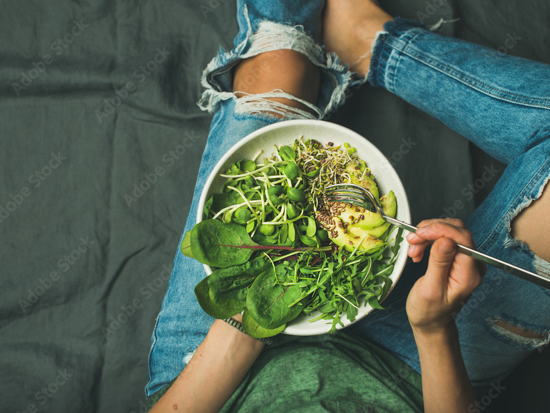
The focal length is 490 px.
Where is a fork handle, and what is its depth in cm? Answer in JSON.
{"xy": [496, 262], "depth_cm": 31.9}
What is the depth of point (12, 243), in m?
0.60
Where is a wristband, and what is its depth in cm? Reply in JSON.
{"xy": [242, 331], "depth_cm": 43.4}
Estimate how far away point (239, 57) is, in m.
0.56
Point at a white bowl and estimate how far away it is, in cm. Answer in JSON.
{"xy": [323, 137], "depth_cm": 43.0}
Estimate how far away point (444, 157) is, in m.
0.62
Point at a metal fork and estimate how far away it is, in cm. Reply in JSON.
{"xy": [374, 207], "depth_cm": 39.3}
